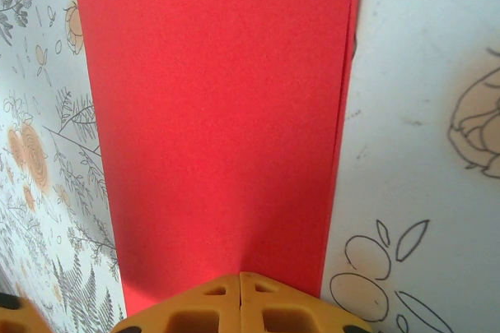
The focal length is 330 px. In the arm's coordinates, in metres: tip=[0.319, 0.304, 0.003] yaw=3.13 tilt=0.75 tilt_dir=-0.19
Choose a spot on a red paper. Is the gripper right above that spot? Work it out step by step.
Red paper: at (216, 131)
Where the gripper would land: (244, 287)
Error right in the image ≈ -0.010 m
Error up in the image ≈ 0.045 m
Image right, in the arm's axes = (cos(yaw), sin(yaw)) = (cos(3.13), sin(3.13)) = (-1.000, 0.012)
Image up, in the arm's axes = (-sin(yaw), cos(yaw)) = (-0.012, -1.000)
Move = error right × image right + error up × image up = -0.010 × (-1.000, 0.012) + 0.045 × (-0.012, -1.000) = (0.009, -0.045) m
New position = tip + move = (0.319, 0.304) + (0.009, -0.045) = (0.328, 0.259) m
Length of the move = √(0.009² + (-0.045)²) = 0.046 m
Lined up (within 0.02 m)? 0.046 ≥ 0.02, so no
